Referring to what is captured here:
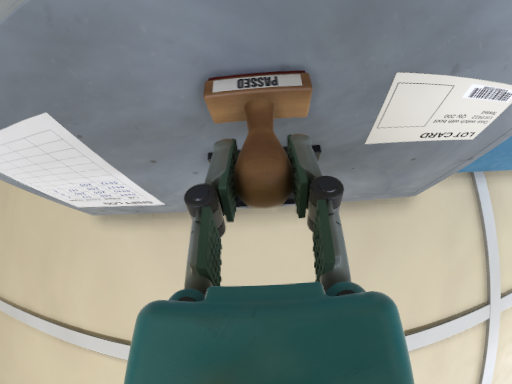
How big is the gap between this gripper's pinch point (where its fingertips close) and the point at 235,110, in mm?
40

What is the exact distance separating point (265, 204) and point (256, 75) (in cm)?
7.4

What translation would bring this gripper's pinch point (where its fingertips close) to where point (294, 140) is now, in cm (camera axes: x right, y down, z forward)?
(1.7, -1.4, -0.6)

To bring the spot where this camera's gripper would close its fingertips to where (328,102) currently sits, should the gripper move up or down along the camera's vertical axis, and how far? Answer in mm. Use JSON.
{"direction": "up", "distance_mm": 51}

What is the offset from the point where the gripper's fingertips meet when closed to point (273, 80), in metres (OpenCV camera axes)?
(0.006, -0.049, -0.009)

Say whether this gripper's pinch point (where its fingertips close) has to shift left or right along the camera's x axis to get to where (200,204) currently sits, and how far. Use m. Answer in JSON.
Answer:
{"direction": "left", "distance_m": 0.027}

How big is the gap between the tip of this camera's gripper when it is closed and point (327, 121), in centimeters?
8.7

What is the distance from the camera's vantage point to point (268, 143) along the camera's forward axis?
4.70 inches

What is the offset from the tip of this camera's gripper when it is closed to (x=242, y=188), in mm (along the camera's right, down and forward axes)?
(-11, 12, -21)

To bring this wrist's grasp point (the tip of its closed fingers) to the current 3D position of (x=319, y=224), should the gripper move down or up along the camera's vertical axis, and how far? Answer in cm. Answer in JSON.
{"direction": "down", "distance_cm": 2.6}

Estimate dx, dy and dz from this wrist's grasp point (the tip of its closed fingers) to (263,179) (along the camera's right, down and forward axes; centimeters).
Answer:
(-0.1, 0.8, -2.5)

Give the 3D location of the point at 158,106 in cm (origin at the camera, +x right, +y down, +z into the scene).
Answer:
(-6.9, -6.1, 15.6)

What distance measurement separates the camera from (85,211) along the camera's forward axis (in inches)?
17.95

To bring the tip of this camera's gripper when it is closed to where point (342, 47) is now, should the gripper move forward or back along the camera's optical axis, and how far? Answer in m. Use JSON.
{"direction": "back", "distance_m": 0.024}

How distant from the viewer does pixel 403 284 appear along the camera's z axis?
16.73 inches

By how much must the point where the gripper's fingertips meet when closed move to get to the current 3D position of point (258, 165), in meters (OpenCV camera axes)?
(-0.003, 0.001, -0.024)

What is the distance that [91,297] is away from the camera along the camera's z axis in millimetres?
461

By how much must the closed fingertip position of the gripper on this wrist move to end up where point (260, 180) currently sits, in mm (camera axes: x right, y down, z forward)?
(-2, 8, -25)

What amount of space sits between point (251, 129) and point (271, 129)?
1.1cm
